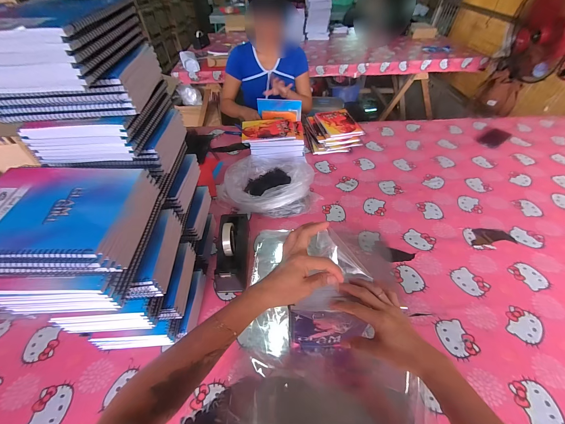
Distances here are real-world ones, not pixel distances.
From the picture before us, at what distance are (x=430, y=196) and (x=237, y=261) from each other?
718 mm

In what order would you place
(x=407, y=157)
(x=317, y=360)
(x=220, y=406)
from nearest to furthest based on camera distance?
(x=220, y=406) < (x=317, y=360) < (x=407, y=157)

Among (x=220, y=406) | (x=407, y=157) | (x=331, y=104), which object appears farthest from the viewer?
(x=331, y=104)

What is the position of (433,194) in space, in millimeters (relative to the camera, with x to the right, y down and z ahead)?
(547, -62, 888)

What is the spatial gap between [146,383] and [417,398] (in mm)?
492

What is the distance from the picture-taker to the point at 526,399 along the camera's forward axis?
0.484 meters

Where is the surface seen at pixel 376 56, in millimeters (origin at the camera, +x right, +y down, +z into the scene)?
(830, -1367, 2155)

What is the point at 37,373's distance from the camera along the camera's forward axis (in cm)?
54.2

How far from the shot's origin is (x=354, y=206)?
85.2cm

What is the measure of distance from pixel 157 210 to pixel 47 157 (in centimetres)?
18.3

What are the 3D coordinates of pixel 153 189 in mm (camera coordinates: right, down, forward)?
(-208, -37, 396)

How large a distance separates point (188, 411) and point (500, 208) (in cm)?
107.3

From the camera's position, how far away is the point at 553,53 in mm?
1271

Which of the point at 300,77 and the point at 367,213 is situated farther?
the point at 300,77

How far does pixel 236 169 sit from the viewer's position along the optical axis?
0.895 metres

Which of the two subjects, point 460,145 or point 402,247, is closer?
point 402,247

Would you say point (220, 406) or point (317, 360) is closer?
point (220, 406)

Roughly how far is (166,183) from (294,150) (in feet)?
1.836

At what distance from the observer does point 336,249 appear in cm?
46.0

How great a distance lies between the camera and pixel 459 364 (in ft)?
1.730

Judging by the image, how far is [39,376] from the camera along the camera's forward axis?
1.754 feet

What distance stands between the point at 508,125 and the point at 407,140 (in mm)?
512

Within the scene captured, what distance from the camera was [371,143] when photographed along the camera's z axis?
3.691 ft
